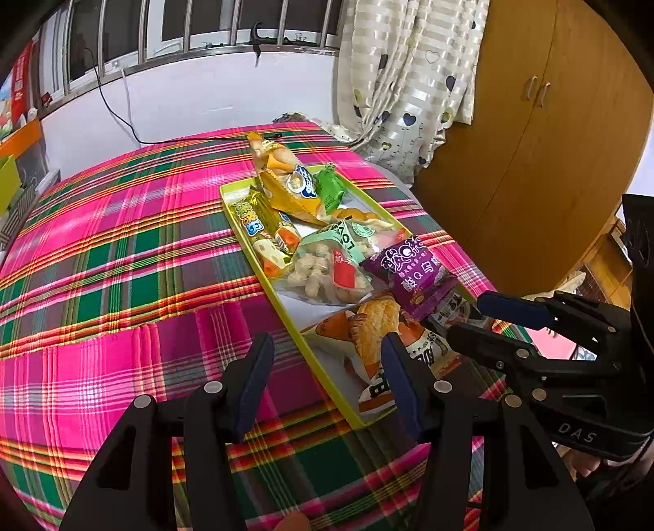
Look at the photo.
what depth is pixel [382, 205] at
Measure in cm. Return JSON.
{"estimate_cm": 34.0}
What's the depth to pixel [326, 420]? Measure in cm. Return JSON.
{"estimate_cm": 15.8}
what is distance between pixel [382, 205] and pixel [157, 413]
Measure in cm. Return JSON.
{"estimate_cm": 34.3}
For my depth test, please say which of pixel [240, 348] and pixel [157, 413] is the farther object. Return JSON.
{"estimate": "pixel [240, 348]"}
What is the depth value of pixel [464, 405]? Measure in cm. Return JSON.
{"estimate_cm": 6.4}
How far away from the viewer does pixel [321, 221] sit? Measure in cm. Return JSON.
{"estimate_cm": 26.1}
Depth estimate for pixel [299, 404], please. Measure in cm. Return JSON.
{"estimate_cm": 16.3}
